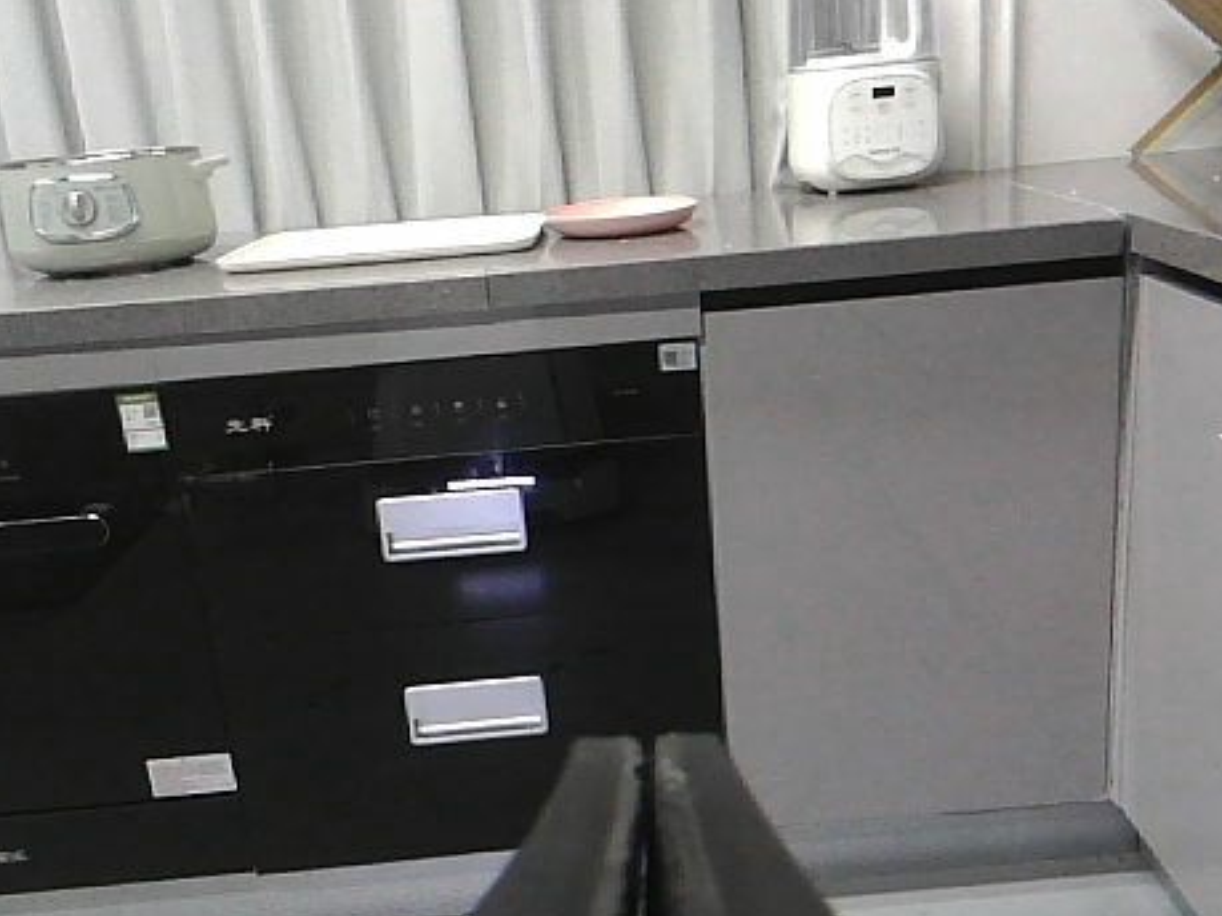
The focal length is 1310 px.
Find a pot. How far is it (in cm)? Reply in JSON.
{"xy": [97, 211], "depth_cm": 156.7}
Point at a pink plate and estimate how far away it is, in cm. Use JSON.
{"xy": [629, 214], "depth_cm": 159.8}
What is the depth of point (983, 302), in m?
1.445
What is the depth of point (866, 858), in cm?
169.7
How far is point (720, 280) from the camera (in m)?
1.421
